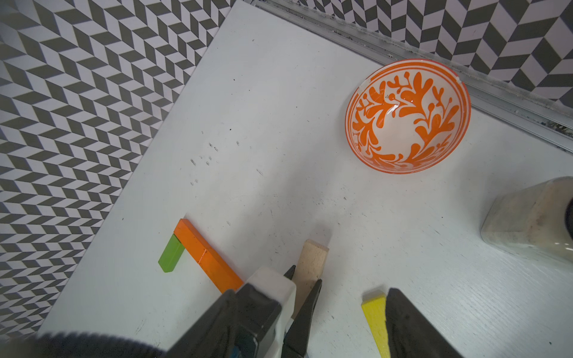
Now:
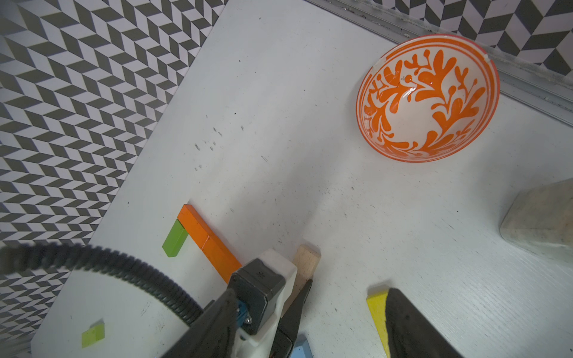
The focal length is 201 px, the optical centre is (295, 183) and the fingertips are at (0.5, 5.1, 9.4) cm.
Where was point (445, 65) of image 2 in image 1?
[424, 85]
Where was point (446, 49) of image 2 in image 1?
[423, 71]
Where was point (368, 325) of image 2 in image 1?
[364, 331]
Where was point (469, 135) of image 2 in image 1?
[448, 147]
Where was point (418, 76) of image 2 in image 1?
[400, 95]
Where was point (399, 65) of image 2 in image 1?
[383, 85]
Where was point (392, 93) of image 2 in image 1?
[377, 110]
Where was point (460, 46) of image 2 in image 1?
[436, 69]
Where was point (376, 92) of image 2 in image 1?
[363, 109]
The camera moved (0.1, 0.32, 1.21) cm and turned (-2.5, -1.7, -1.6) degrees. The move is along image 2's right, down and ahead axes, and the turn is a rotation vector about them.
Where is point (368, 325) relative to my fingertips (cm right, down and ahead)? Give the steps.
In image 1: (364, 331)
Lens distortion: small
Without the rotation = (364, 331) rotated by (2.5, 1.7, 1.6) degrees = (365, 321)
Disparity in y = 321 - 325 = -4 px, too small to triangulate
Depth: about 21.9 cm
Right of the camera: about 7.9 cm
Down from the camera: about 14.4 cm
Offset = (right, down, depth) - fingertips = (7.9, 14.4, 21.9) - (0.5, 5.1, 9.4) = (7.4, 9.3, 12.5) cm
Is that point where the fingertips would close? no
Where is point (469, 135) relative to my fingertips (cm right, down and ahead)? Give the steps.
In image 1: (448, 147)
Lens distortion: small
Without the rotation = (448, 147) rotated by (2.5, 1.7, 1.6) degrees = (460, 141)
Disparity in x = 460 - 469 = -9 px, too small to triangulate
Depth: about 18.4 cm
Right of the camera: about 16.0 cm
Down from the camera: about -4.2 cm
Offset = (right, down, depth) - fingertips = (16.0, -4.2, 18.4) - (0.5, 5.1, 9.4) = (15.5, -9.3, 9.0) cm
Is that point where the fingertips would close? no
